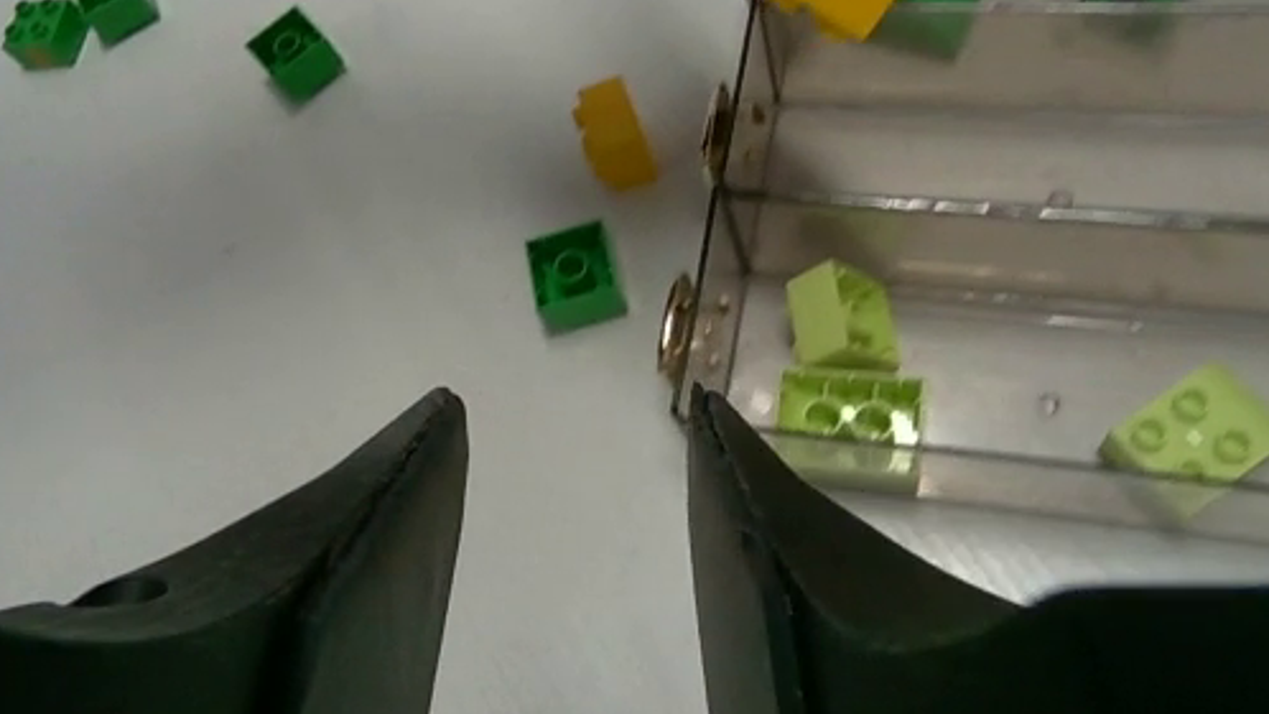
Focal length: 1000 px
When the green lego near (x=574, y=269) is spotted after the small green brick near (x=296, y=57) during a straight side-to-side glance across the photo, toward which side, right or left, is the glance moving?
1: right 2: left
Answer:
1
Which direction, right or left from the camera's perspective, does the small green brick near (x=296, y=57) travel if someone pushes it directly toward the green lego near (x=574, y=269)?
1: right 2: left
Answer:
1
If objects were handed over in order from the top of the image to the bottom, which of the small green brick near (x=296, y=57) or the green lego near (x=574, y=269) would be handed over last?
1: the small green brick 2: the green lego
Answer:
2
